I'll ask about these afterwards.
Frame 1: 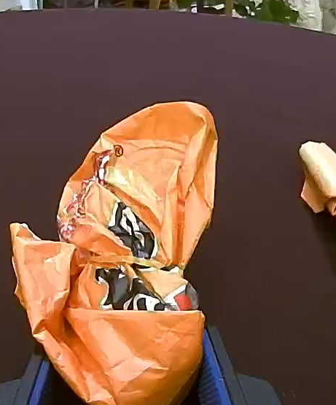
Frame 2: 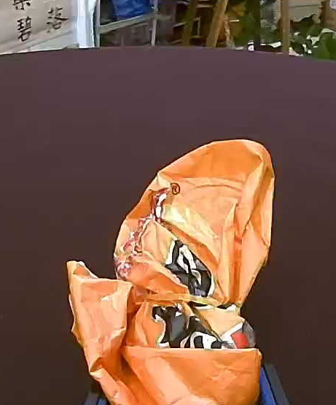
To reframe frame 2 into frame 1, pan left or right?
right
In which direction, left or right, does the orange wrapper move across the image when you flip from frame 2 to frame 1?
left
